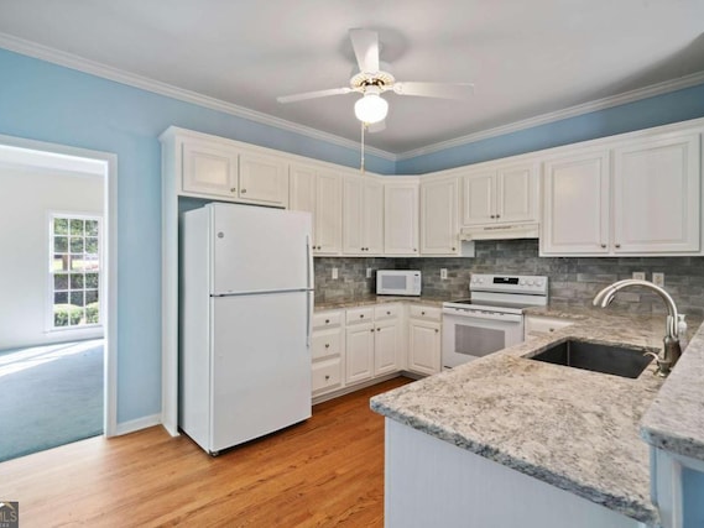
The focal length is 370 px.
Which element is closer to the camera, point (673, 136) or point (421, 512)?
point (421, 512)

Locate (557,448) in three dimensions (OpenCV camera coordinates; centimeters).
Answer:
(45, 40, 84)

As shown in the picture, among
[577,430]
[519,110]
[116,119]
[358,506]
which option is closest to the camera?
[577,430]

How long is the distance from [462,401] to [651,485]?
488mm

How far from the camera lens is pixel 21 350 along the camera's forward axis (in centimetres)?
510

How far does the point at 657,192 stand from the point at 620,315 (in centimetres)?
94

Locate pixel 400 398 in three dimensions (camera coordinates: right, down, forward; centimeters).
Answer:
(14, 40, 111)

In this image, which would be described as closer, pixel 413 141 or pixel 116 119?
pixel 116 119

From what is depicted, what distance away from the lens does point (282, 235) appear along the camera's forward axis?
283cm

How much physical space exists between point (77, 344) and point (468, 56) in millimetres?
6400

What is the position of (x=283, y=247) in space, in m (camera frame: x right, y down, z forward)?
(-0.53, -0.12, 2.84)

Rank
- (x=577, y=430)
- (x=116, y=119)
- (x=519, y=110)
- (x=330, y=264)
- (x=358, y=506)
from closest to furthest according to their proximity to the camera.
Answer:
(x=577, y=430)
(x=358, y=506)
(x=116, y=119)
(x=519, y=110)
(x=330, y=264)

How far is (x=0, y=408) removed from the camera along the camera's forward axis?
121 inches

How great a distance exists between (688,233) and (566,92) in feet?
4.53

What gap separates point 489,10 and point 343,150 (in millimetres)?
2400

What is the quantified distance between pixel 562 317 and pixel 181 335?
9.66ft

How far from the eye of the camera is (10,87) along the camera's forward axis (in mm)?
2286

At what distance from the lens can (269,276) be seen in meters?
2.75

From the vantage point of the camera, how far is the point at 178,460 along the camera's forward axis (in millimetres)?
2416

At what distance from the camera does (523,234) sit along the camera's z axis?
345 cm

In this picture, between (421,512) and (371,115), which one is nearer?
(421,512)

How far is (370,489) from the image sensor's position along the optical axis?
218 cm

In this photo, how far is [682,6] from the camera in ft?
6.80
